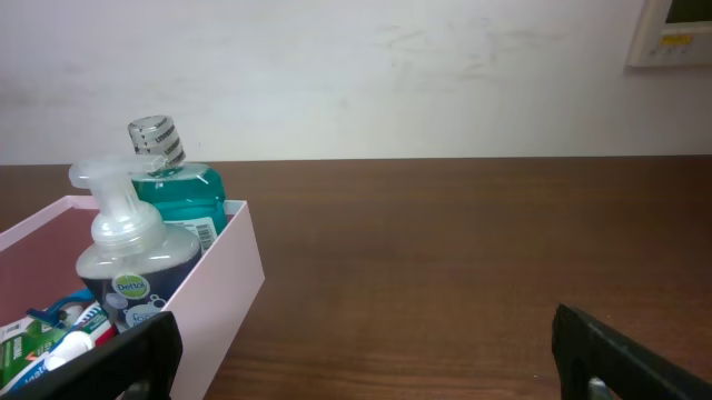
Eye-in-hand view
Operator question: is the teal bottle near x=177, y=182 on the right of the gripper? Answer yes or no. no
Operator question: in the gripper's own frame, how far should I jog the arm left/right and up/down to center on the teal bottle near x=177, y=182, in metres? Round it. To line the gripper up with the teal bottle near x=177, y=182 in its own frame, it should move 0.13 m left and 0.03 m down.
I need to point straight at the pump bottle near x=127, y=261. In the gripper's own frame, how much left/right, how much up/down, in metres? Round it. Aligning the claw with the pump bottle near x=127, y=261 in the gripper's own frame takes 0.15 m left and 0.07 m down.
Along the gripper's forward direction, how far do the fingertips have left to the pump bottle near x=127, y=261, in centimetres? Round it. Depth-wise, along the approach, the pump bottle near x=127, y=261 lies in front of the fingers by 13 cm.
